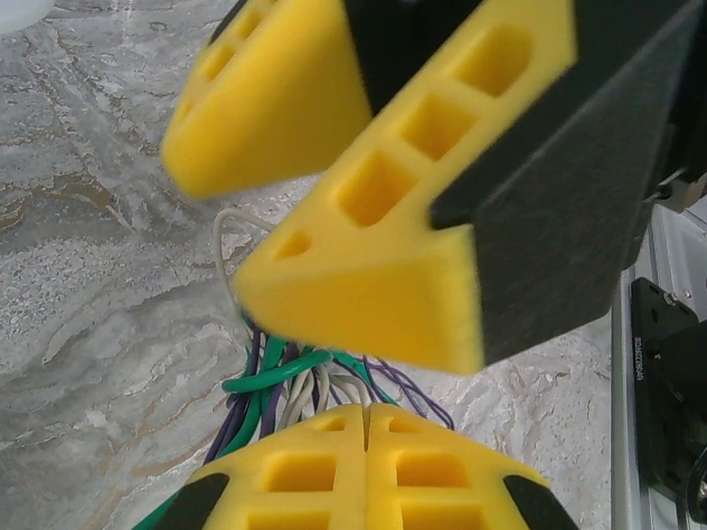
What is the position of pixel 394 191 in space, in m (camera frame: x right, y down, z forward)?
(0.006, -0.011, 0.063)

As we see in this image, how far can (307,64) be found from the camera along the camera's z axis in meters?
0.11

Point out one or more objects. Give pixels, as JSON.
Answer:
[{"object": "cables", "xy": [289, 384]}]

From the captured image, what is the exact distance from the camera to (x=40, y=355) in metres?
0.19

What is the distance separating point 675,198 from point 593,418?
25.1 cm

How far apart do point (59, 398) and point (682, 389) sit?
39.1 centimetres

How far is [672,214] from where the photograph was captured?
0.53 m

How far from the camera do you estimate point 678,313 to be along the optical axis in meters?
0.39

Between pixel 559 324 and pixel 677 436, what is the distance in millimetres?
315

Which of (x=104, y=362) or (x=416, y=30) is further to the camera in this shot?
(x=104, y=362)

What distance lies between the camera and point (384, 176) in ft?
0.21

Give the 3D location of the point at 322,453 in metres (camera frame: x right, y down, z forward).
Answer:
(-0.005, 0.031, 0.071)

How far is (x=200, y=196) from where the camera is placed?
4.37 inches

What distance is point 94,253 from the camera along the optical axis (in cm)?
22.0

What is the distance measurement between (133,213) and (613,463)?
13.02 inches

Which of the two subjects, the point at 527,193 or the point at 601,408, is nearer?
the point at 527,193

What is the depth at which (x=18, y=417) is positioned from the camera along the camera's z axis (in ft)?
0.56

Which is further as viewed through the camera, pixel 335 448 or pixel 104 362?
pixel 104 362
